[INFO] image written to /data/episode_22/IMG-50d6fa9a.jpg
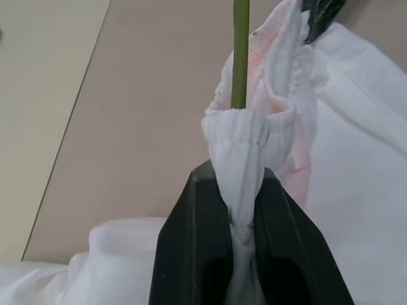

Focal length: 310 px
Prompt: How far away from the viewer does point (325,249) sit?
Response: 6.2 cm

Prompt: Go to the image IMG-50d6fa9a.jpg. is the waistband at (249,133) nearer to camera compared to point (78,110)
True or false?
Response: True

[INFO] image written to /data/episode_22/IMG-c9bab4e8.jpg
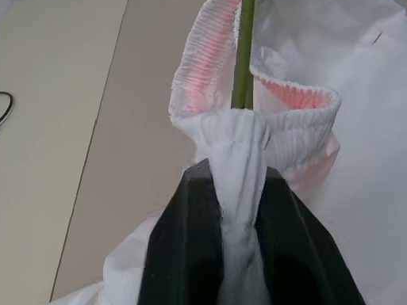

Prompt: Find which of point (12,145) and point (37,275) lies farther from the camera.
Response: Point (12,145)

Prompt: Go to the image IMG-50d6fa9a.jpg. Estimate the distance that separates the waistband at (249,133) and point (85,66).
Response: 37.5 cm

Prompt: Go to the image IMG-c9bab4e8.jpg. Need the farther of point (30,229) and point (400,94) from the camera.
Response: Point (30,229)

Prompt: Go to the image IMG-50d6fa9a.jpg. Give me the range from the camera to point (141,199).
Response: 27.1 cm

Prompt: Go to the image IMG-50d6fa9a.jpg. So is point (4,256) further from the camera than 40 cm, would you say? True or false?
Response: False

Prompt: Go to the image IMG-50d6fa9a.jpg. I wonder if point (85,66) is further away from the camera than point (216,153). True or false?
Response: True

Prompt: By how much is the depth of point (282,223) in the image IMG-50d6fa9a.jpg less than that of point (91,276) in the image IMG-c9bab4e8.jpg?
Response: 21.2 cm

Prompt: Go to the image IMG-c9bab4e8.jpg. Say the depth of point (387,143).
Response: 24.1 cm

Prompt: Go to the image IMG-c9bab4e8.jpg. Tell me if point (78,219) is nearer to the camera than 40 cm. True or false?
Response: True

